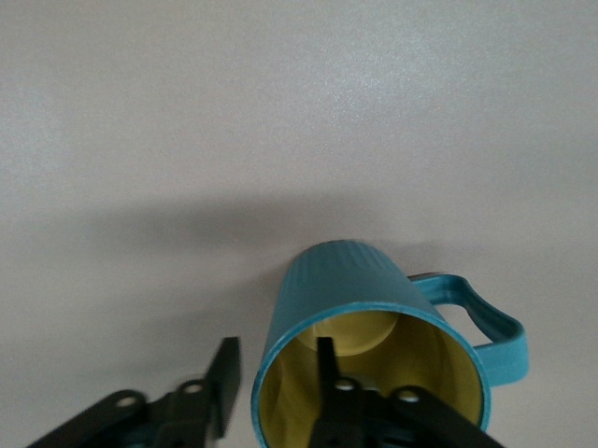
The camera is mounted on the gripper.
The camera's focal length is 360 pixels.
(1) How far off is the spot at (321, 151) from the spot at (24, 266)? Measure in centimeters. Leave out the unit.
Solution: 19.0
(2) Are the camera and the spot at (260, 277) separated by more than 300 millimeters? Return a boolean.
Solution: false
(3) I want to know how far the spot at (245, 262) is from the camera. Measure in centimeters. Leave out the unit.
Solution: 21.2
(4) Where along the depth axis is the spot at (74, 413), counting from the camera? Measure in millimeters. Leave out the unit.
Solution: 235
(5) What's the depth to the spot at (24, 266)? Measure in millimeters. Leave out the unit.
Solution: 215
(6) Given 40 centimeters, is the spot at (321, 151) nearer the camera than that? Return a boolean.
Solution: true
